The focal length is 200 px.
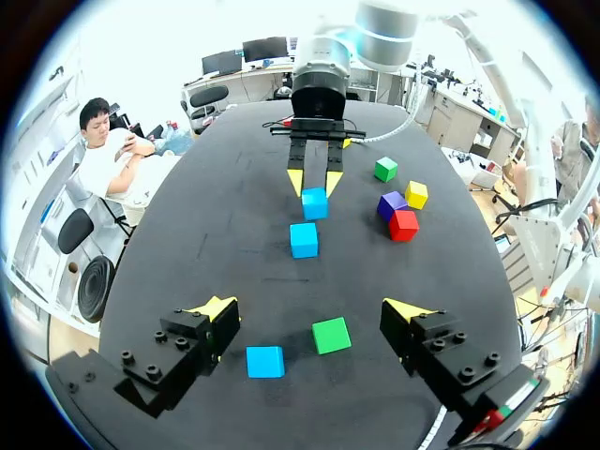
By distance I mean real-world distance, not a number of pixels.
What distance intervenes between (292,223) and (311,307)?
0.119 meters

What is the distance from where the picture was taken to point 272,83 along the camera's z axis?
83.40 inches

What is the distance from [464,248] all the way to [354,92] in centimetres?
302.1

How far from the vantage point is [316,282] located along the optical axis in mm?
222

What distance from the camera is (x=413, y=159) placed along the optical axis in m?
0.379

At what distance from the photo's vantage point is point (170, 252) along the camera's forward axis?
244 mm

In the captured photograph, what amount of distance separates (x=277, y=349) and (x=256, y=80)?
2911mm

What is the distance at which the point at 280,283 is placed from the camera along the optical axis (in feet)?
0.726

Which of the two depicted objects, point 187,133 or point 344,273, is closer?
point 344,273

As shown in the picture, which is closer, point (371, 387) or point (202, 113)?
point (371, 387)

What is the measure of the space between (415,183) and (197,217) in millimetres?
358

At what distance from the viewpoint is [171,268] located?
228 mm

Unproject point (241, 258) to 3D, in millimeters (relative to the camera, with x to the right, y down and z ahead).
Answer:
(-87, 38, 241)

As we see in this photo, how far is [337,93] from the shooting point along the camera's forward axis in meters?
0.186

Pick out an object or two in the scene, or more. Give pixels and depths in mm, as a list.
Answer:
- green cube (330, 334): 160 mm

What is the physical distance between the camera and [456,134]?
53.72 inches

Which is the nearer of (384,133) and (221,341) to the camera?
(221,341)

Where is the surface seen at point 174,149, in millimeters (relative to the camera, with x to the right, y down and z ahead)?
(-1206, -713, 1367)
